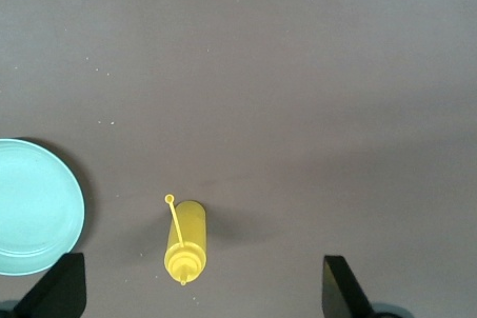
- Tell me which way, left or right, the TCP should go for the yellow cone-shaped squeeze bottle @ column 186, row 241. Tell me briefly.
- Left, no doubt.
- Forward distance along the tool axis, fingertips to the yellow cone-shaped squeeze bottle @ column 186, row 241, in inches? Tell me briefly.
- 11.4 in along the approach axis.
